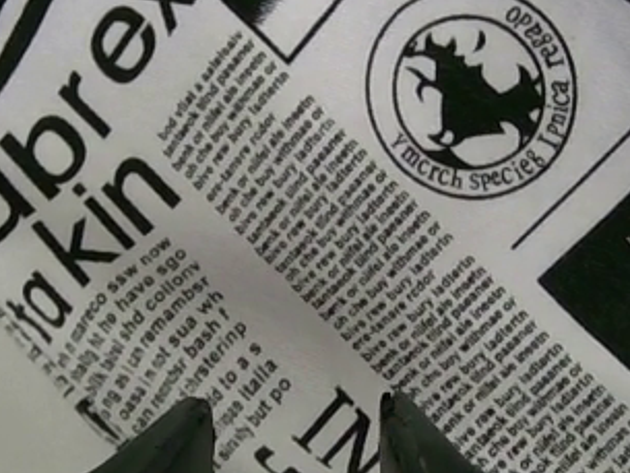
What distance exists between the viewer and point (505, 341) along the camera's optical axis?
0.19m

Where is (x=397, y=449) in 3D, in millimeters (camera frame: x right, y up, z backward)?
(12, -31, -116)

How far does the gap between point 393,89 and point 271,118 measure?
3.1 centimetres

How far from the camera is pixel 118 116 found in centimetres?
21.5

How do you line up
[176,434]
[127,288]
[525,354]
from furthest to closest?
[127,288]
[525,354]
[176,434]

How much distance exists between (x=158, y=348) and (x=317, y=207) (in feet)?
0.19

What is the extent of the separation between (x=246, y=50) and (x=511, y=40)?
6.3cm

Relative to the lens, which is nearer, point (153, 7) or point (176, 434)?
point (176, 434)

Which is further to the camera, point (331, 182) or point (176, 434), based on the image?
point (331, 182)

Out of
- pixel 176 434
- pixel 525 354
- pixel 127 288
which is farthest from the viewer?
pixel 127 288

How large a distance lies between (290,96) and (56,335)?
9.4cm

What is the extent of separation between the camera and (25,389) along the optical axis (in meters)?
0.23

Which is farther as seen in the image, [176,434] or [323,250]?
[323,250]

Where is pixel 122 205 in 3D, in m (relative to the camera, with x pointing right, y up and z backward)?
(-0.050, 0.008, -0.216)

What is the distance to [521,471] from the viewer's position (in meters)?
0.19

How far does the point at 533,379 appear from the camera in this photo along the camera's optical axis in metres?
0.19

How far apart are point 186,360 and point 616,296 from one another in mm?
108

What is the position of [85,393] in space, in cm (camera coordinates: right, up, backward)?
(-6.5, -4.5, -22.9)

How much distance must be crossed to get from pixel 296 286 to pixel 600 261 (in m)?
0.07

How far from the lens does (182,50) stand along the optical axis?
0.680ft

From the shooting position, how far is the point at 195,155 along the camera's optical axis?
0.689 ft

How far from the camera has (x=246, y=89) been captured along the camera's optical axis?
204mm

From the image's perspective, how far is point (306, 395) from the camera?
20.4 cm
